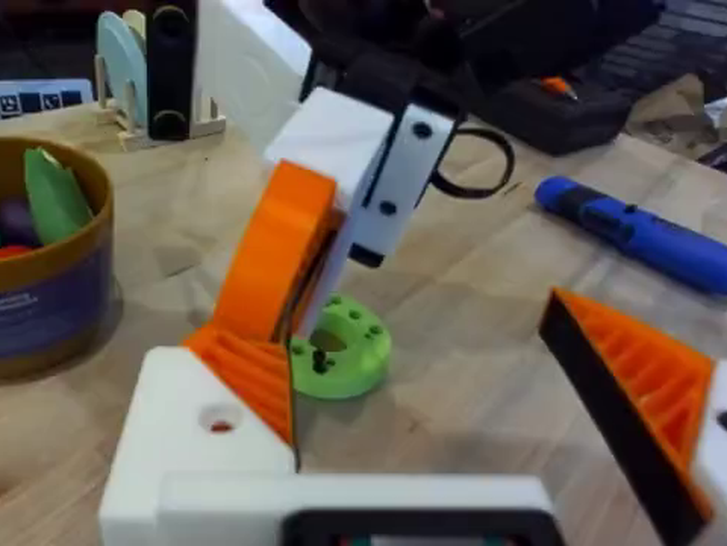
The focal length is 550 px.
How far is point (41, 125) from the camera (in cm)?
60.1
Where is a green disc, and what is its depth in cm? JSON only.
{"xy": [340, 372], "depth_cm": 35.4}
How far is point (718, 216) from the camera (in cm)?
67.0
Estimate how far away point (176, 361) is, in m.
0.128
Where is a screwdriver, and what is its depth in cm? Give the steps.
Position in the image: (689, 257)
Endpoints: (649, 264), (669, 222)
Span in the image = sqrt((669 - 649)^2 + (264 - 222)^2) = 47 px
Actual span ≈ 4.3 cm
Depth = focal length * actual span / span in the image = 550 * 4.3 / 47 = 50.3 cm
